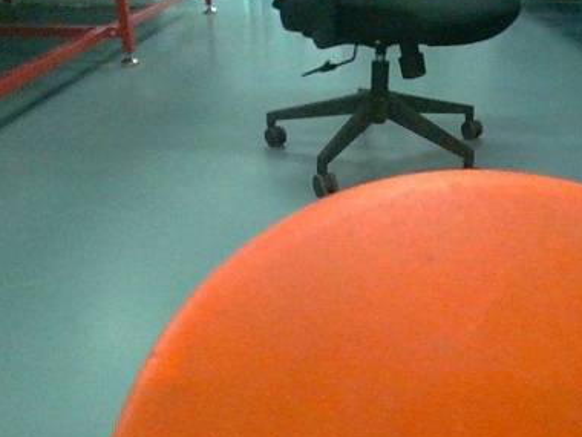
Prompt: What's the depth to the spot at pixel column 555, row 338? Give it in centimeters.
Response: 7.6 centimeters

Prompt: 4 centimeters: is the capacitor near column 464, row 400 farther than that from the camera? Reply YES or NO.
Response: YES

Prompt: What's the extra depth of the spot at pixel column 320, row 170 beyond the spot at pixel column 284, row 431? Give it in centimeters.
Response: 146.9 centimeters

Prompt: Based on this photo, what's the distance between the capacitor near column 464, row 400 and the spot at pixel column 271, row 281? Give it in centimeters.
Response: 3.2 centimeters

